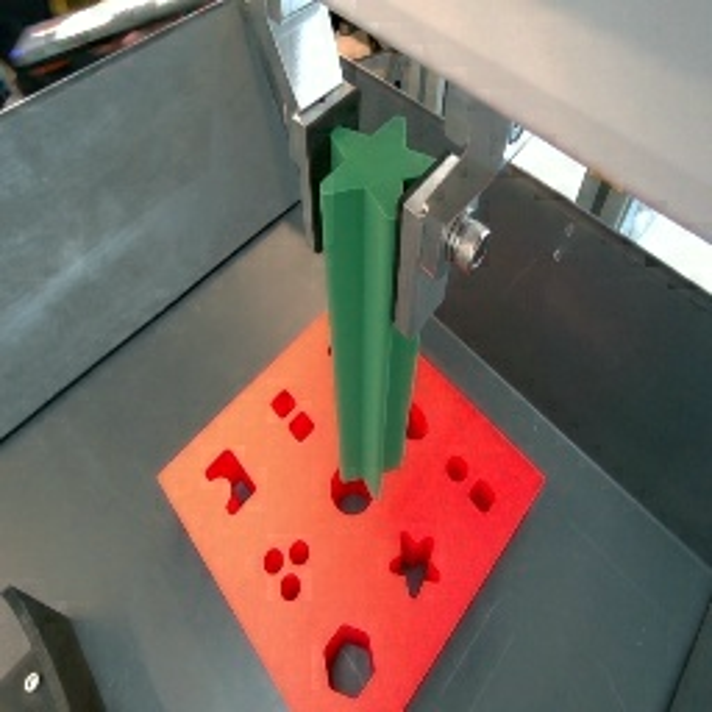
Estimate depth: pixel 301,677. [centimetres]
29.5 centimetres
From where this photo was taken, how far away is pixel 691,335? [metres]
0.322 metres
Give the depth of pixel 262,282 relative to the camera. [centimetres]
53.5 centimetres
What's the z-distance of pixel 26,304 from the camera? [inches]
17.7 inches
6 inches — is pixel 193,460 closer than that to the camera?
no
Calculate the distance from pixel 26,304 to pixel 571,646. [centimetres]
56.9 centimetres
